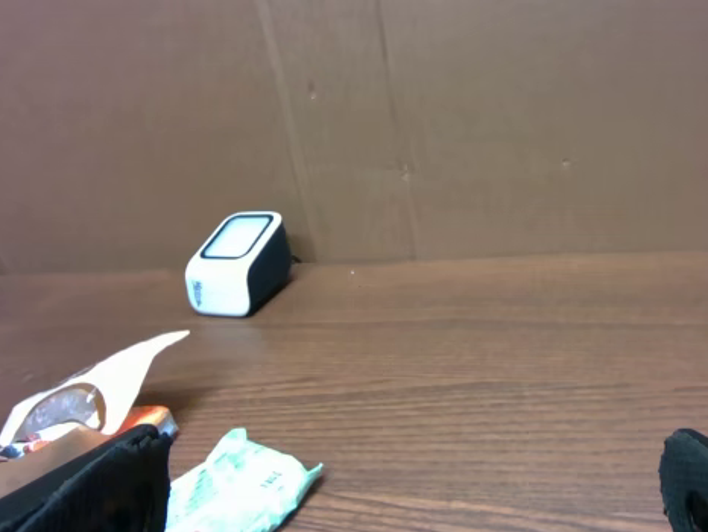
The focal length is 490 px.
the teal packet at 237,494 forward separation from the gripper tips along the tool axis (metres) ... 0.15
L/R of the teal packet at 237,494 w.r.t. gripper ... left
